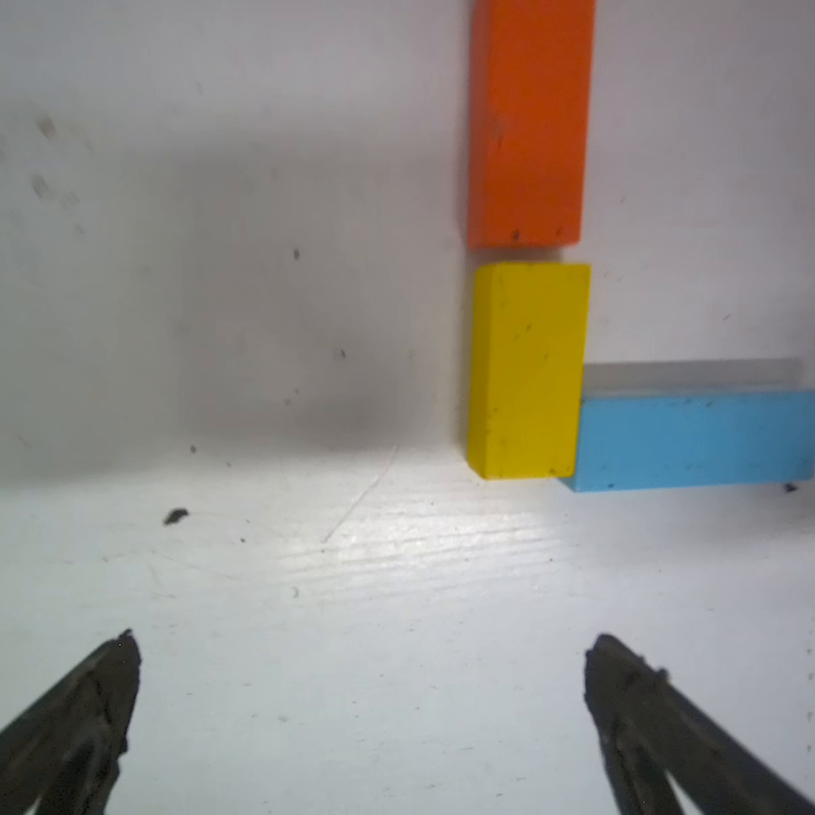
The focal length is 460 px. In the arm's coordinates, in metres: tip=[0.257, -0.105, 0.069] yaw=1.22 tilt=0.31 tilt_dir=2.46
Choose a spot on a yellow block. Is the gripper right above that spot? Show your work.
Yellow block: at (528, 367)
Where the gripper would land: (343, 531)
Error right in the picture: about 0.054 m
Error up in the picture: about 0.052 m
Picture right, in the arm's axes = (cos(yaw), sin(yaw)) = (cos(1.22), sin(1.22)) = (0.344, 0.939)
Picture up, in the arm's axes = (-sin(yaw), cos(yaw)) = (-0.939, 0.344)
Move = error right * picture right + error up * picture up = 0.054 * (0.344, 0.939) + 0.052 * (-0.939, 0.344) = (-0.030, 0.069) m
New position = tip + move = (0.257, -0.105) + (-0.030, 0.069) = (0.227, -0.036) m
Length of the move = sqrt((-0.030)^2 + 0.069^2) = 0.075 m
Lined up (within 0.02 m)? 0.075 >= 0.02, so no
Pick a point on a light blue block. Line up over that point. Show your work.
Light blue block: at (697, 440)
Where the gripper would land: (343, 531)
Error right in the picture: about 0.113 m
Error up in the picture: about 0.029 m
Picture right, in the arm's axes = (cos(yaw), sin(yaw)) = (cos(1.22), sin(1.22)) = (0.344, 0.939)
Picture up, in the arm's axes = (-sin(yaw), cos(yaw)) = (-0.939, 0.344)
Move = error right * picture right + error up * picture up = 0.113 * (0.344, 0.939) + 0.029 * (-0.939, 0.344) = (0.012, 0.116) m
New position = tip + move = (0.257, -0.105) + (0.012, 0.116) = (0.269, 0.011) m
Length of the move = sqrt(0.012^2 + 0.116^2) = 0.117 m
Lined up already (within 0.02 m)? 0.117 >= 0.02, so no
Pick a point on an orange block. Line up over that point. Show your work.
Orange block: at (528, 119)
Where the gripper would land: (343, 531)
Error right in the picture: about 0.050 m
Error up in the picture: about 0.114 m
Picture right, in the arm's axes = (cos(yaw), sin(yaw)) = (cos(1.22), sin(1.22)) = (0.344, 0.939)
Picture up, in the arm's axes = (-sin(yaw), cos(yaw)) = (-0.939, 0.344)
Move = error right * picture right + error up * picture up = 0.050 * (0.344, 0.939) + 0.114 * (-0.939, 0.344) = (-0.090, 0.086) m
New position = tip + move = (0.257, -0.105) + (-0.090, 0.086) = (0.167, -0.019) m
Length of the move = sqrt((-0.090)^2 + 0.086^2) = 0.124 m
Lined up already (within 0.02 m)? 0.124 >= 0.02, so no
